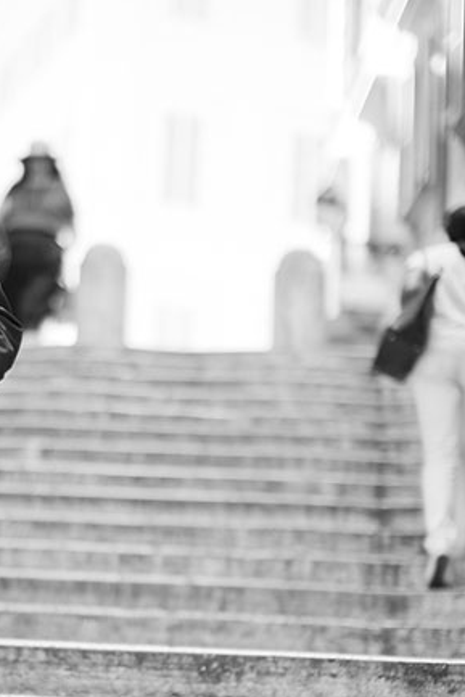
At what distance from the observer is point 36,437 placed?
10293 mm

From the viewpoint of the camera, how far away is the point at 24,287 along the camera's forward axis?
46.8ft

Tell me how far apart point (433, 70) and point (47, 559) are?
1564 centimetres

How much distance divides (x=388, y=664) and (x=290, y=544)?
8.84ft

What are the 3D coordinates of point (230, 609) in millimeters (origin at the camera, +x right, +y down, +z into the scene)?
(-5, 967, 7979)

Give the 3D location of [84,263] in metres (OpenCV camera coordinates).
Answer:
(-1.09, -0.63, 15.89)

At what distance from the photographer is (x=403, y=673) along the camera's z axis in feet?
20.4

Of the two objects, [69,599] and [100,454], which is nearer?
[69,599]

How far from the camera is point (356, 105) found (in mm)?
35434

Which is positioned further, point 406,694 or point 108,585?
point 108,585

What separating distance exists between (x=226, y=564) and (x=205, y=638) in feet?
3.26

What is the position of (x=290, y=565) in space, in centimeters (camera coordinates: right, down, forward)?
(23, 85, 847)

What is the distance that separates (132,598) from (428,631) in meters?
1.13

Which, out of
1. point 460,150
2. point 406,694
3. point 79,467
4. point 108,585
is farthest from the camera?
point 460,150

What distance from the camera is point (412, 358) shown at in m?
8.88

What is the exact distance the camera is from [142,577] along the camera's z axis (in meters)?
8.36

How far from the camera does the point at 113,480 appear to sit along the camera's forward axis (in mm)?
9655

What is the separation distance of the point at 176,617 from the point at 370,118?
84.8 ft

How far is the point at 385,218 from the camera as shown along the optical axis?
30.2 m

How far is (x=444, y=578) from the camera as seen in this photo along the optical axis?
332 inches

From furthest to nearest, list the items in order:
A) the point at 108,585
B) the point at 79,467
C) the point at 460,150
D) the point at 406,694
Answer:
1. the point at 460,150
2. the point at 79,467
3. the point at 108,585
4. the point at 406,694

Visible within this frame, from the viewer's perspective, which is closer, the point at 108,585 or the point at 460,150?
the point at 108,585

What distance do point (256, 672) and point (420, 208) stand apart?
56.8 ft
